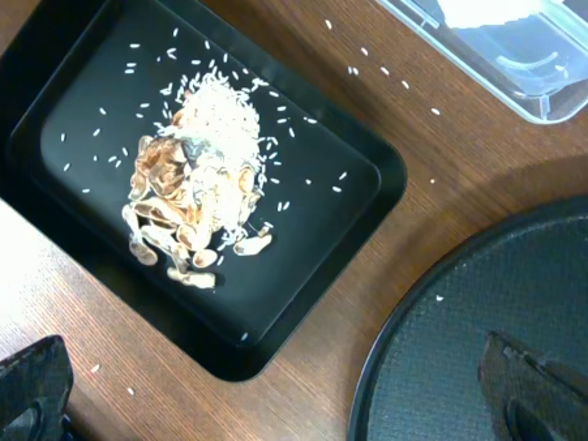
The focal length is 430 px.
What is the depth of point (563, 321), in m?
0.291
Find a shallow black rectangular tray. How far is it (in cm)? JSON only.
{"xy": [59, 94], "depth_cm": 32.5}
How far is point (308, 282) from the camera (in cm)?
30.6
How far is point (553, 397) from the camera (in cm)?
7.1
